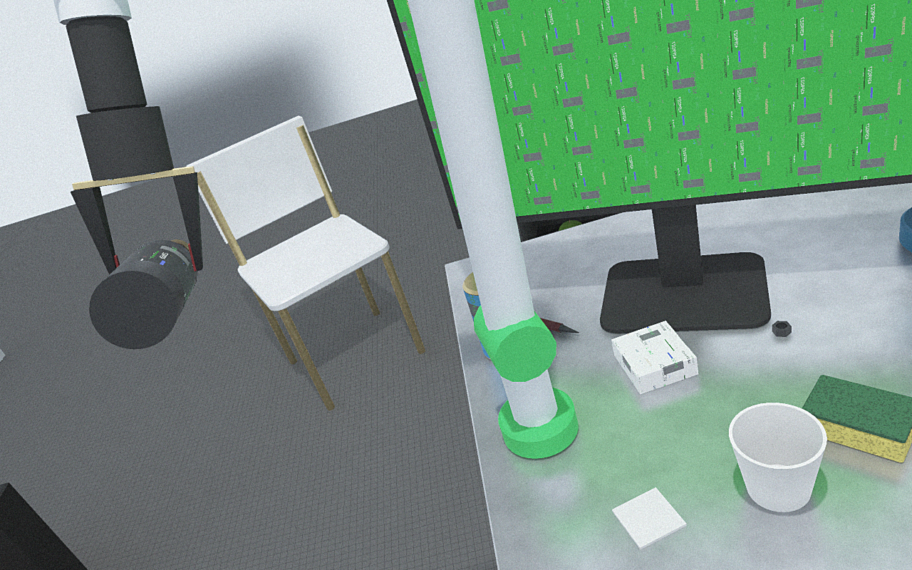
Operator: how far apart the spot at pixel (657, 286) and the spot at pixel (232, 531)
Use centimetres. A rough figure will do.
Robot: 157
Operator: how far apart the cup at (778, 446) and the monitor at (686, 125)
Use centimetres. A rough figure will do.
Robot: 39
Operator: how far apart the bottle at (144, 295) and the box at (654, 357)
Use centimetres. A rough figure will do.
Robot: 58
